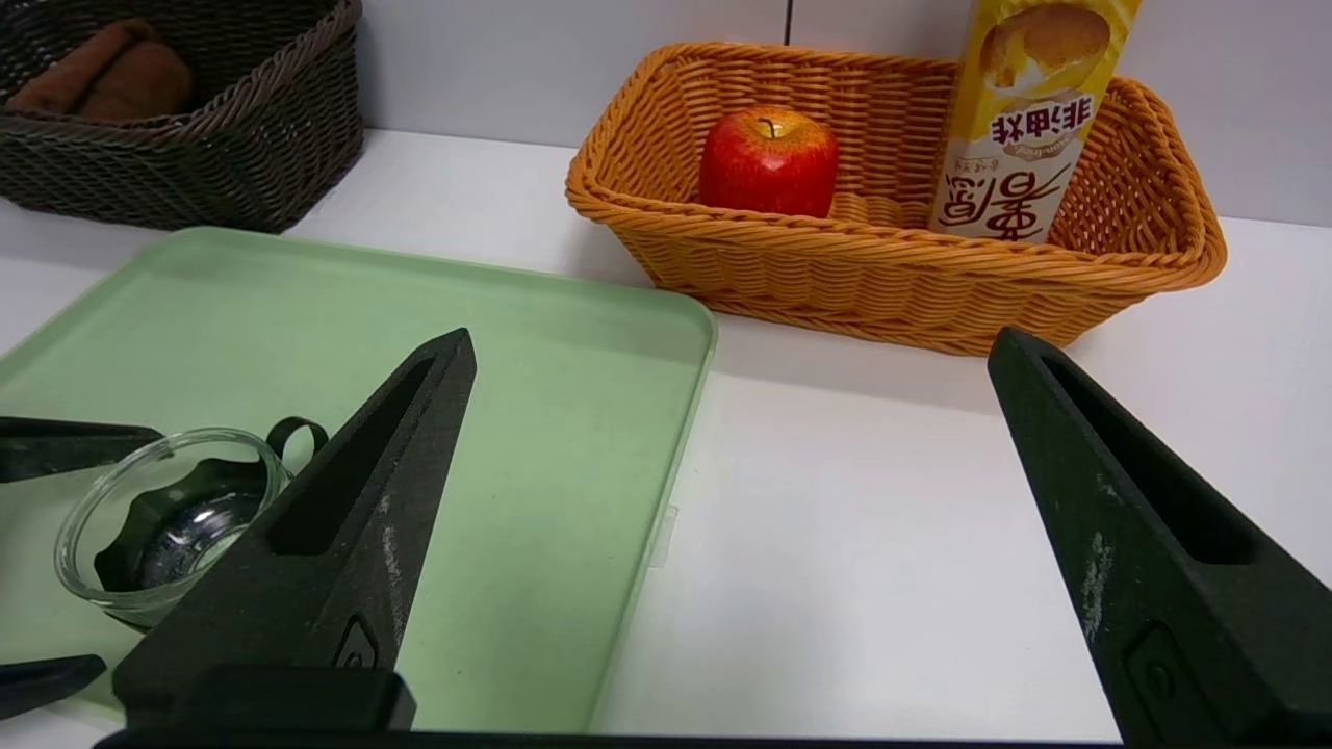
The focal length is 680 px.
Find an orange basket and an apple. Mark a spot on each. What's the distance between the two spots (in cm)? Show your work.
Orange basket: at (853, 274), depth ~ 33.0 cm
Apple: at (770, 149), depth ~ 36.1 cm
Difference in the image plane ~ 8.0 cm
Depth difference = 36.1 - 33.0 = 3.1 cm
Total distance = sqrt(difference in the image plane**2 + depth difference**2) = sqrt(8.0**2 + 3.1**2) = 8.6 cm
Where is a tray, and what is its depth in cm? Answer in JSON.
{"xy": [247, 329], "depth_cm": 40.3}
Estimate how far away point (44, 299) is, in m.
0.43
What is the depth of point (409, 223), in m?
0.48
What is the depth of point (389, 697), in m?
0.06
